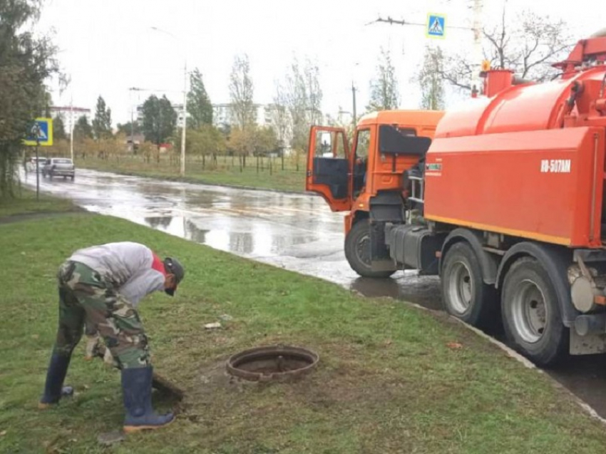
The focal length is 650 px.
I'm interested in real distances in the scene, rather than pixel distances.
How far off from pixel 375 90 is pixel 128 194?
13097 millimetres

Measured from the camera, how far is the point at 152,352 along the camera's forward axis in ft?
19.4

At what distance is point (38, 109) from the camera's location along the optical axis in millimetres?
21234

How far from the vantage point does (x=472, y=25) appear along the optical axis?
719 inches

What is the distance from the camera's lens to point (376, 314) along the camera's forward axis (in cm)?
737

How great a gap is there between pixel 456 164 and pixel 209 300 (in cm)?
337

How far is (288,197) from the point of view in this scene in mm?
30188

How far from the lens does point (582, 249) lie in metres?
5.60

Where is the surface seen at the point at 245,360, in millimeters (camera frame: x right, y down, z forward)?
(-478, 1111, 5453)

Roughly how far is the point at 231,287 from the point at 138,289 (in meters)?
4.63

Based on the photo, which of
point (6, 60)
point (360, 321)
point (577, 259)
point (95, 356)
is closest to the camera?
point (95, 356)

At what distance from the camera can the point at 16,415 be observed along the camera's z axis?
14.7 feet

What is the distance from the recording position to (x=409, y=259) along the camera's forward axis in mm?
9336

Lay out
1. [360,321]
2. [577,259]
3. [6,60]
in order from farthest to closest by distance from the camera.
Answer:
[6,60], [360,321], [577,259]

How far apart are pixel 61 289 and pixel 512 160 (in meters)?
4.34

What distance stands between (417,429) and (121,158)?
79238 mm

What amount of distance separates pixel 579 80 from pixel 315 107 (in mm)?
38580

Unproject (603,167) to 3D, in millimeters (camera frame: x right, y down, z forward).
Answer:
(2531, -498, 5512)

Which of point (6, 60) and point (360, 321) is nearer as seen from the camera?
point (360, 321)

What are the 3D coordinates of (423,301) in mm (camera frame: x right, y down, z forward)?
(1734, 1081, 9445)

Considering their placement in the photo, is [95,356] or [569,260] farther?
[569,260]

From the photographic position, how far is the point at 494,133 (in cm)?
711

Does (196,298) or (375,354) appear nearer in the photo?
(375,354)
